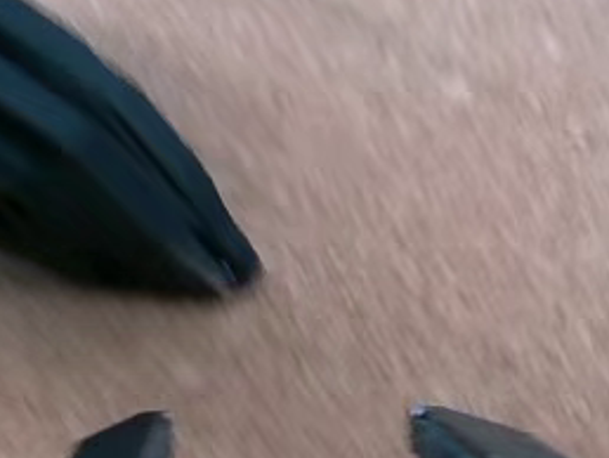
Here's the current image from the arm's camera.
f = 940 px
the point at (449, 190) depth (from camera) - 0.162m
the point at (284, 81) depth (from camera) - 0.187m
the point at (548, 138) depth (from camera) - 0.175m
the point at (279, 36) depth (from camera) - 0.202m
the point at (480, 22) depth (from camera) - 0.208m
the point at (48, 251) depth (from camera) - 0.133m
